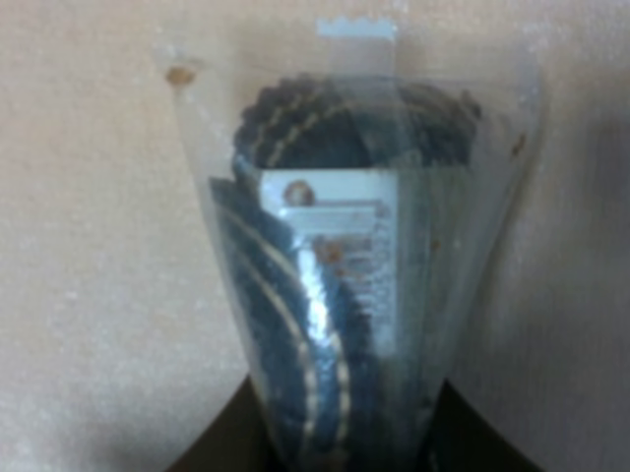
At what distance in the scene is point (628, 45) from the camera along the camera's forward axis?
0.090 metres

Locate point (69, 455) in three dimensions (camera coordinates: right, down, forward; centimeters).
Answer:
(-4.1, 3.8, 10.2)

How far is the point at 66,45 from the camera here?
0.091 m

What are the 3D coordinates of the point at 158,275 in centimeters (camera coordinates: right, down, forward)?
(-2.5, 0.7, 9.7)

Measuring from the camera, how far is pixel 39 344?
0.099m

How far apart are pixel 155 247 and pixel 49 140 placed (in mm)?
23

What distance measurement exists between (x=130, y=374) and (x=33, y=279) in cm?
2.2

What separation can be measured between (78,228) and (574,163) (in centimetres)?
7.8

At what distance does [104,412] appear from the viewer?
10.1 cm

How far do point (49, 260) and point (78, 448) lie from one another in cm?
3.3

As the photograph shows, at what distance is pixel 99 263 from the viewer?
96 millimetres

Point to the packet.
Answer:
[349, 265]

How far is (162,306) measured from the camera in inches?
3.85

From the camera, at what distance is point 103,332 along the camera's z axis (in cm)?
9.8

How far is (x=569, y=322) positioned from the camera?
0.097 metres
